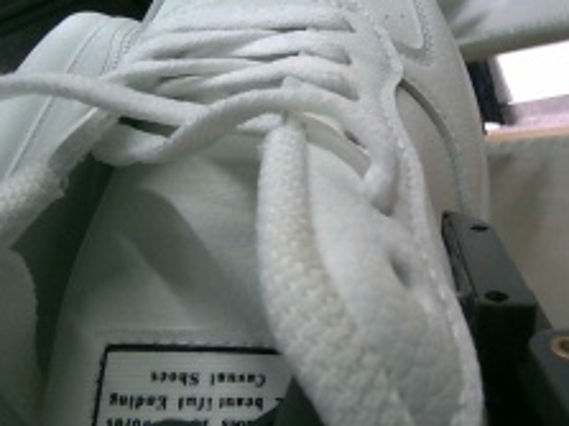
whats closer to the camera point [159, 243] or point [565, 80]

point [159, 243]

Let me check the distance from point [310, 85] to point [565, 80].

2.171 meters

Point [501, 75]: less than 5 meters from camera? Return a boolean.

true

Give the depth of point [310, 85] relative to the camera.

0.097 meters

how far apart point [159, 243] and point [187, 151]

0.017 meters

